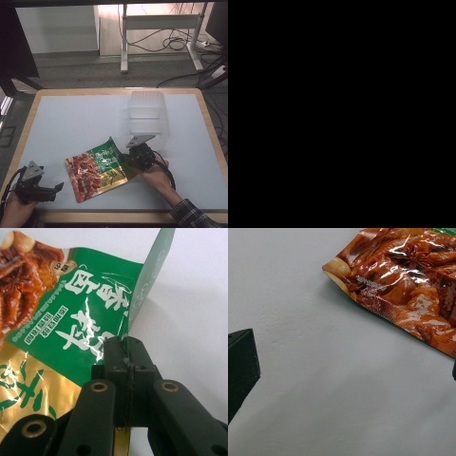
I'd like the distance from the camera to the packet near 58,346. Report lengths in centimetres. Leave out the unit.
14.1

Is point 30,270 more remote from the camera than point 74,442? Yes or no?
Yes

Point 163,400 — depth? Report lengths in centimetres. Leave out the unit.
6.5

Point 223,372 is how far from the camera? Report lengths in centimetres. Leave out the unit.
13.8

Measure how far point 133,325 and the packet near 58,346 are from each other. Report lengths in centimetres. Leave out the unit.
6.1

